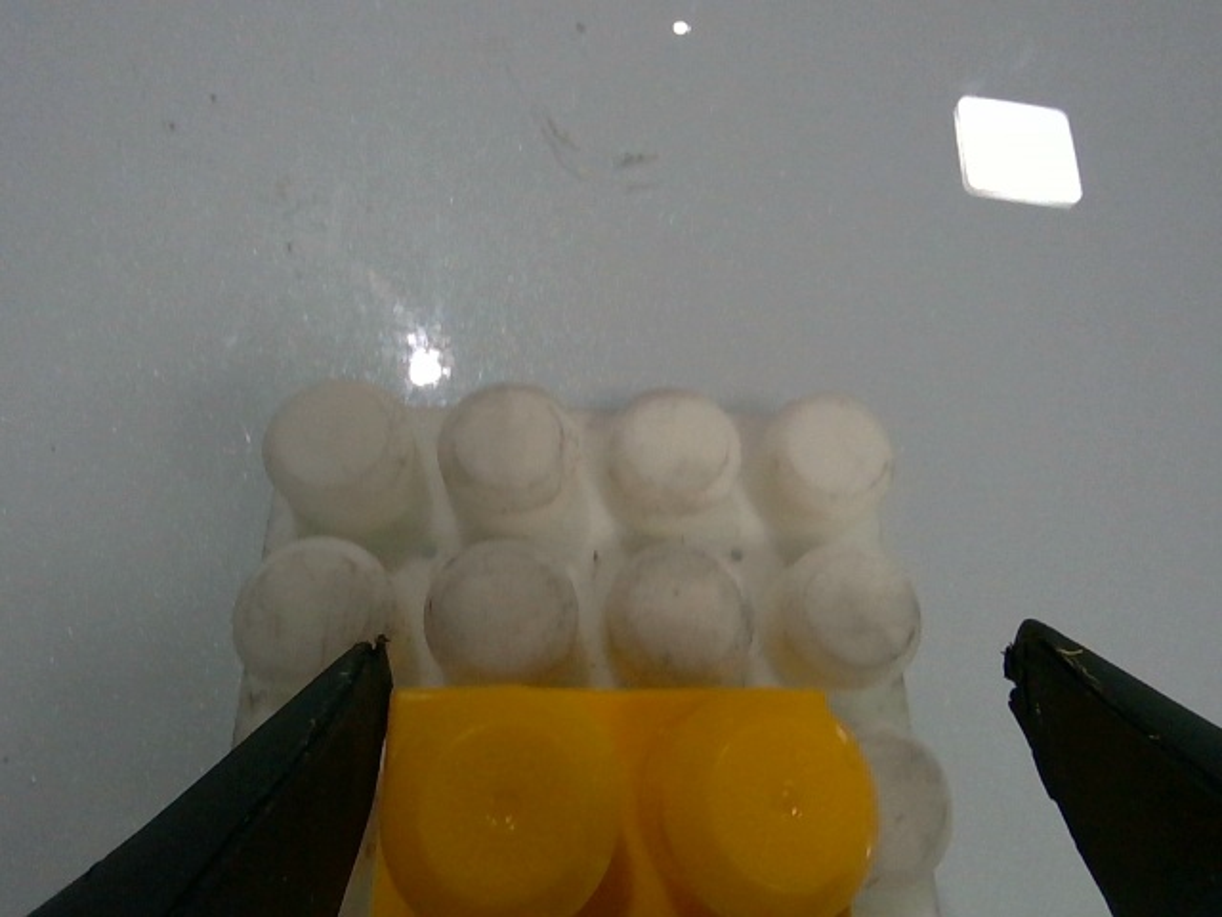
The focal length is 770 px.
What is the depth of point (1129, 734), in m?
0.08
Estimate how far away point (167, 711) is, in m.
0.14
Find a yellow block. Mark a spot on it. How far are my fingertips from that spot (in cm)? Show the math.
Where the fingertips would meet: at (677, 630), depth ≈ 10.2 cm
Yellow block: at (631, 803), depth ≈ 8.9 cm
Forward = object depth − fingertip depth = 8.9 − 10.2 = -1.3 cm
Right of the fingertips ≈ -0.7 cm
Down from the fingertips ≈ 1.8 cm
Straight-line distance = √(forward² + right² + down²) = √((-1.3)² + (-0.7)² + 1.8²) = 2.3 cm
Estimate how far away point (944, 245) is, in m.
0.20
